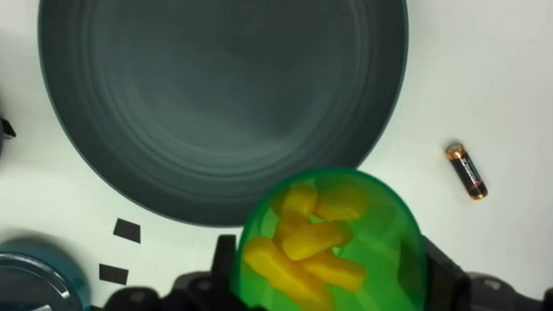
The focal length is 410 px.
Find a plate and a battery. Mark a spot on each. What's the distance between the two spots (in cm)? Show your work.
Plate: at (228, 79), depth ≈ 30.8 cm
Battery: at (467, 170), depth ≈ 32.2 cm
Difference in the image plane ≈ 19.9 cm
Depth difference = 32.2 - 30.8 = 1.4 cm
Straight-line distance = sqrt(difference in the image plane^2 + depth difference^2) = sqrt(19.9^2 + 1.4^2) = 19.9 cm
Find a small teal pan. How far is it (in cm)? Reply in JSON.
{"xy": [21, 296], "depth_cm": 35.8}
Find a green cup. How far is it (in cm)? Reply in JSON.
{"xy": [378, 256], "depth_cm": 16.0}
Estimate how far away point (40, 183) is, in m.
0.35
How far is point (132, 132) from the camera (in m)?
0.32
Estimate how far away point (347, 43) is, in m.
0.29
